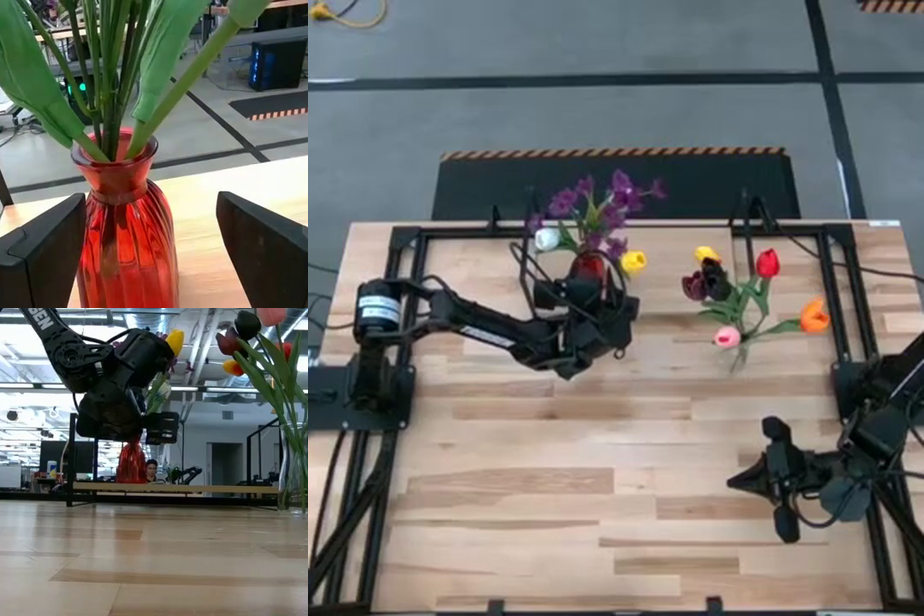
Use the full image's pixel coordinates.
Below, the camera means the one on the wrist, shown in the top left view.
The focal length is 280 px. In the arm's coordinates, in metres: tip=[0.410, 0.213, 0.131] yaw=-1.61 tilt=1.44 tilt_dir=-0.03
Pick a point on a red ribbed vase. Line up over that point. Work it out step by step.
Red ribbed vase: at (126, 231)
Going straight down, the gripper lands at: (154, 242)
Gap right in the picture ≈ -0.011 m
Gap up in the picture ≈ 0.001 m
Picture right, in the arm's axes = (cos(yaw), sin(yaw)) = (cos(-1.61), sin(-1.61)) = (-0.039, -0.999)
Picture up, in the arm's axes = (-sin(yaw), cos(yaw)) = (0.999, -0.039)
Move = gap right × picture right + gap up × picture up = -0.011 × (-0.039, -0.999) + 0.001 × (0.999, -0.039) = (0.001, 0.011) m
Target = tip + move = (0.410, 0.213) + (0.001, 0.011) = (0.411, 0.224) m
Distance to move = √(0.001² + 0.011²) = 0.011 m
Lined up before moving (within 0.02 m)? 0.011 < 0.02, so yes
